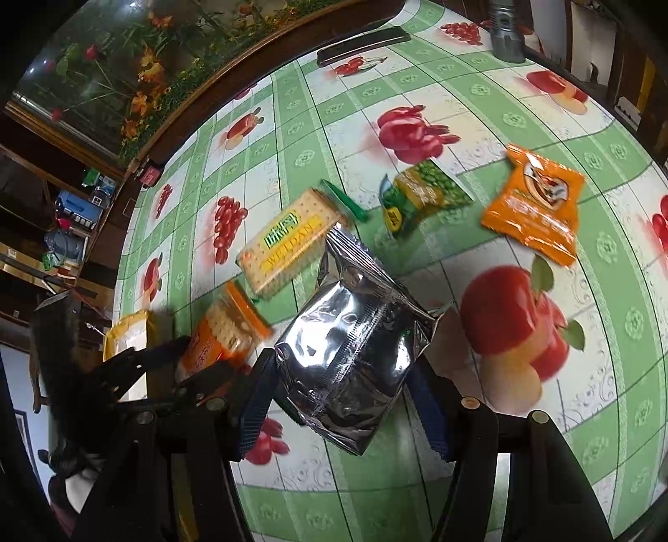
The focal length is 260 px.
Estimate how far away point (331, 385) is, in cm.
10.3
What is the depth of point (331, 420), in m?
0.102
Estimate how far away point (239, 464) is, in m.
0.174
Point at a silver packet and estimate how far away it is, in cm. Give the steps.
Position in the image: (346, 354)
Endpoints: (299, 311), (405, 375)
Size in pixels = √((405 - 299)² + (375 - 311)²) = 124 px
Physical size ≈ 5.4 cm
Depth = focal length × physical size / size in pixels = 260 × 5.4 / 124 = 11.3 cm
